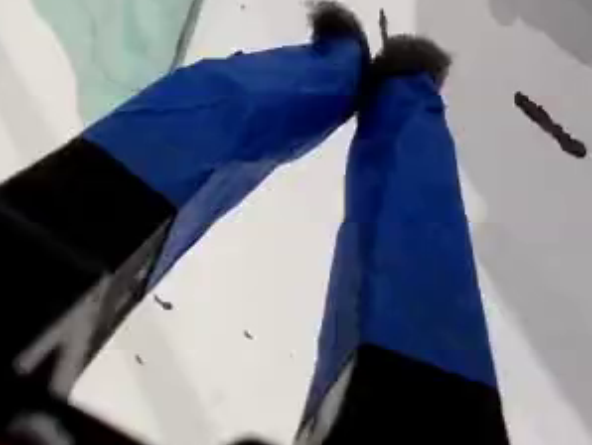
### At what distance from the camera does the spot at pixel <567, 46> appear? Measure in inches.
About 5.9 inches.

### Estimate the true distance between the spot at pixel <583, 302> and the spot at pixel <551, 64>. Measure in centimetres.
Somewhere around 4.0 centimetres.

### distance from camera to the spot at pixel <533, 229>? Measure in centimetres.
Roughly 16.5 centimetres.

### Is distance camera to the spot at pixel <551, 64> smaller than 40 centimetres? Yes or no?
yes

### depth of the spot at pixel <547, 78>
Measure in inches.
Maybe 6.1 inches.

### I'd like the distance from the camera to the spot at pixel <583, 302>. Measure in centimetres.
16.0 centimetres.

